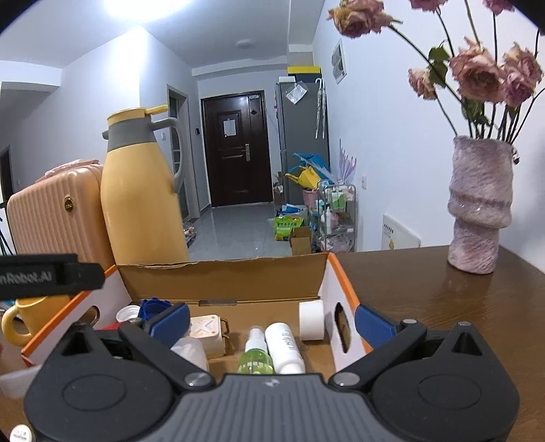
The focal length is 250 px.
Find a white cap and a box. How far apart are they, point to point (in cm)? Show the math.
White cap: pixel (296, 367), depth ≈ 20.7 cm
Box: pixel (299, 237), depth ≈ 208.0 cm
Offset in the image plane ≈ 26.6 cm
Depth offset = 208.0 - 20.7 = 187.3 cm
Distance = √(offset in the image plane² + depth offset²) = √(26.6² + 187.3²) = 189.2 cm
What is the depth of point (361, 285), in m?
0.378
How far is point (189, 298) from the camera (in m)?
0.359
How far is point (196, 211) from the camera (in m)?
3.962
